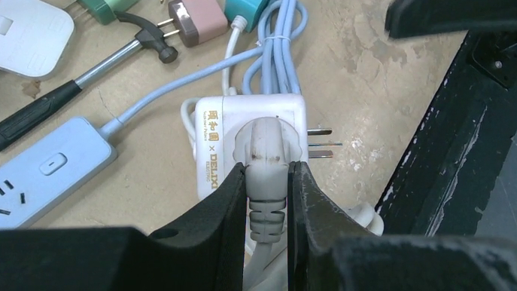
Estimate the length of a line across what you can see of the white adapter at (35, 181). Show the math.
Physical size ~ 4.6 cm
Endpoints: (18, 155), (53, 206)
Apparent size = sqrt((53 - 18)**2 + (206 - 155)**2) = 62 px
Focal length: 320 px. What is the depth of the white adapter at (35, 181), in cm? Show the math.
Depth = focal length * physical size / apparent size = 320 * 4.6 / 62 = 23.7 cm
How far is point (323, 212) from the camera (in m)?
0.087
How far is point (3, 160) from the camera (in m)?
0.259
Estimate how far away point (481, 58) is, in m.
0.407
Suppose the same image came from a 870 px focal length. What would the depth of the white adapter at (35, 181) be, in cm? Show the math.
Depth = focal length * physical size / apparent size = 870 * 4.6 / 62 = 64.5 cm
